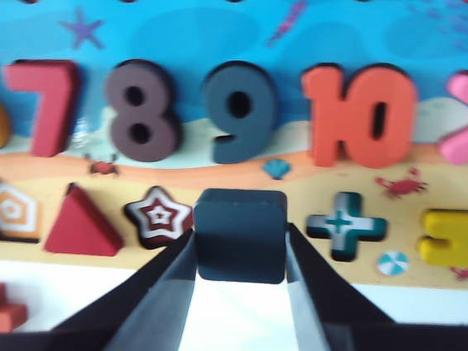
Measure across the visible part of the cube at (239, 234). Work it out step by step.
Physical size ≈ 3.2 cm
Endpoints: (238, 281), (241, 189)
Size in pixels = √((241 - 238)² + (281 - 189)²) = 92 px
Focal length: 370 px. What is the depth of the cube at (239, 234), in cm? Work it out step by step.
Distance = focal length · physical size / size in pixels = 370 · 3.2 / 92 = 12.9 cm
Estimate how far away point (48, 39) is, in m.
0.140
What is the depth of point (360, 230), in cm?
16.4
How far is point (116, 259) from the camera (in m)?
0.179
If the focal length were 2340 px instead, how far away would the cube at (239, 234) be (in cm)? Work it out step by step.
Distance = focal length · physical size / size in pixels = 2340 · 3.2 / 92 = 81.4 cm
